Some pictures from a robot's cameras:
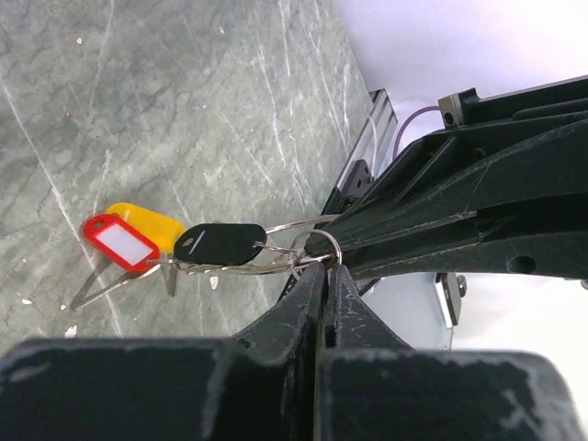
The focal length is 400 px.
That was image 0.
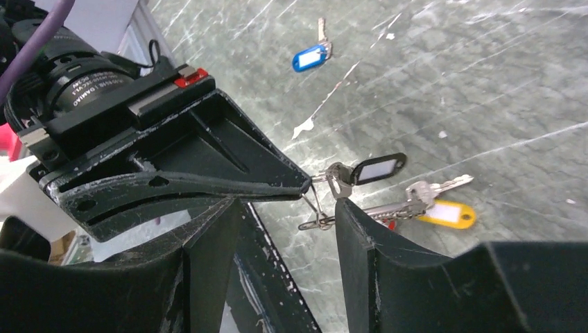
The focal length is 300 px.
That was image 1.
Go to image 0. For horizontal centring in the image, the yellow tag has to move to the right.
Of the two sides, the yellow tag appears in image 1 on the right.
